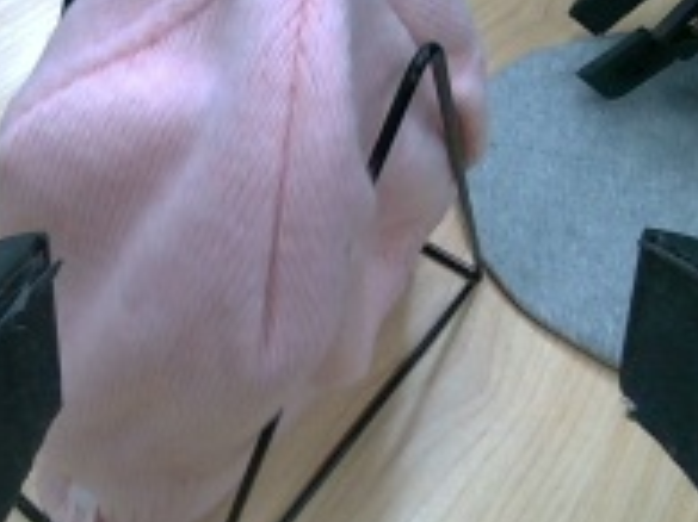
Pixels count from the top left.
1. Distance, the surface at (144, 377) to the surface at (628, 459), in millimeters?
approximately 210 millimeters
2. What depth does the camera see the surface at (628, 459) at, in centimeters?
approximately 30.3 centimeters
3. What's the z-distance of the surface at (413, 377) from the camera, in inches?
approximately 12.4 inches
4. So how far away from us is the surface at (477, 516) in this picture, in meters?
approximately 0.284 meters
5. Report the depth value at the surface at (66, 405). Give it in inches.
approximately 7.1 inches
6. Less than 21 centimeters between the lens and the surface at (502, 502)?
no
